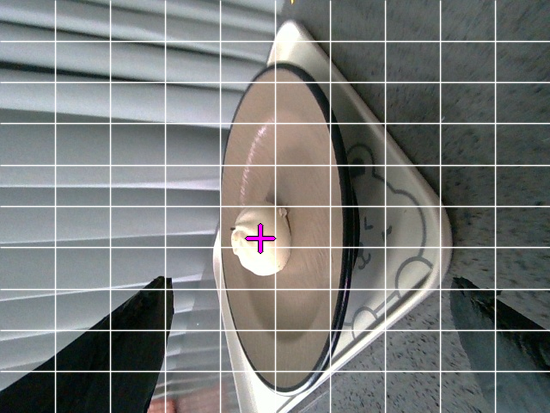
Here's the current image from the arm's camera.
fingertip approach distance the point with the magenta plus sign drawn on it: 12.3 centimeters
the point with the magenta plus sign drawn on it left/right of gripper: left
